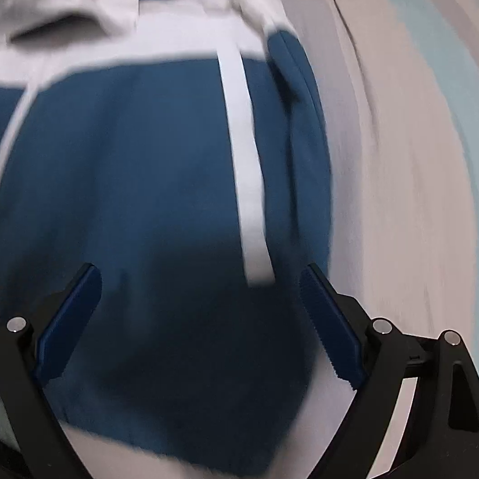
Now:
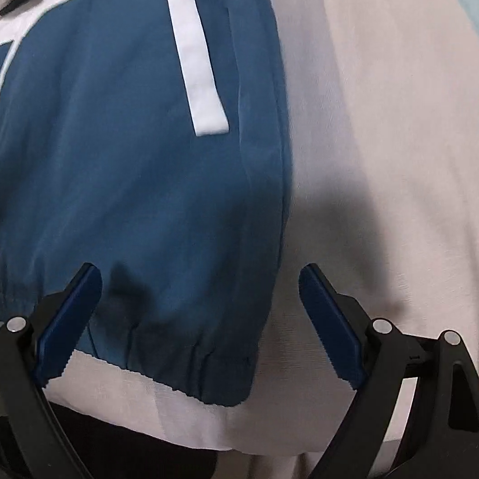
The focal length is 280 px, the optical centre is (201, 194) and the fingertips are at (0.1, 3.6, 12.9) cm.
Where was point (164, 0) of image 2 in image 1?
[222, 105]
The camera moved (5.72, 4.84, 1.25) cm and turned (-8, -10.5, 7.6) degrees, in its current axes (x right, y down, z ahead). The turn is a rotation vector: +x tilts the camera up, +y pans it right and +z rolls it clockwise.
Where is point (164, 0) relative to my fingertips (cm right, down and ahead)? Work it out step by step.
In image 1: (222, 105)
Lens distortion: too large to triangulate
Estimated depth ≈ 14.2 cm
Right of the camera ≈ -2.3 cm
Down from the camera ≈ -12.1 cm
Offset = (right, down, depth) − fingertips = (-2.3, -12.1, 14.2) − (0.1, 3.6, 12.9) = (-2.4, -15.7, 1.3) cm
Between the fingers? no
